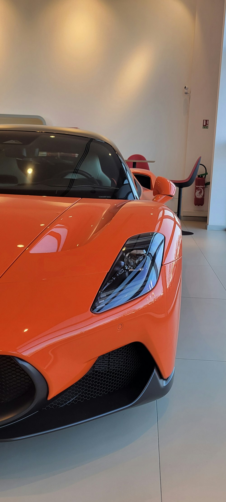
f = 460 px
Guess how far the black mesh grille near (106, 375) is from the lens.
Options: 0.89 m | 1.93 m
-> 1.93 m
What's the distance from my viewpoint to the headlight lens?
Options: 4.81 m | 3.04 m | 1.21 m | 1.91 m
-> 1.91 m
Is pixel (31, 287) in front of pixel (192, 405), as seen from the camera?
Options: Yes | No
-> Yes
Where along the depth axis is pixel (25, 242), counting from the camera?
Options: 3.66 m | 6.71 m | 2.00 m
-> 2.00 m
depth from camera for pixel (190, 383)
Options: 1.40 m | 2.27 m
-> 2.27 m
